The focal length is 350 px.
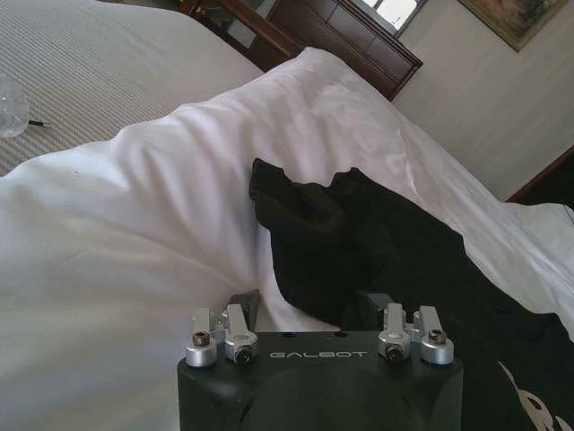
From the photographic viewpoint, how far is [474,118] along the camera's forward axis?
10.271ft

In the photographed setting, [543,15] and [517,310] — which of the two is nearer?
[517,310]

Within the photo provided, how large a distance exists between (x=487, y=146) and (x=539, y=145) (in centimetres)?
42.7

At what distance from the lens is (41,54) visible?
0.54 meters

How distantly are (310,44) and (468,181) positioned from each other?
206.4cm

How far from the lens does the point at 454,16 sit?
2.83 metres

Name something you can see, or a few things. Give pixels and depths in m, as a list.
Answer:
- rumpled sleeve (332,233): 0.244 m

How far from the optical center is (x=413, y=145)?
912mm

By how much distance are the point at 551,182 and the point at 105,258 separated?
3.81 meters

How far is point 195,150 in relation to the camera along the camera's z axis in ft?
0.83

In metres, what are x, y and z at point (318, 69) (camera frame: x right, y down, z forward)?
(0.083, -0.418, 0.979)

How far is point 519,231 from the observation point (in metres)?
0.92

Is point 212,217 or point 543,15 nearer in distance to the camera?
point 212,217

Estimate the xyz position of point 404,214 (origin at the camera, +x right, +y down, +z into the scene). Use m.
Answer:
(0.122, -0.006, 0.371)

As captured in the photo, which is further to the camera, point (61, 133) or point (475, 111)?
point (475, 111)

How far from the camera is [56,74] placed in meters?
0.52

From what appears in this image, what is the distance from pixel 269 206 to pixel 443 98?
336.3cm

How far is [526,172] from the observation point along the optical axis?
3250 millimetres
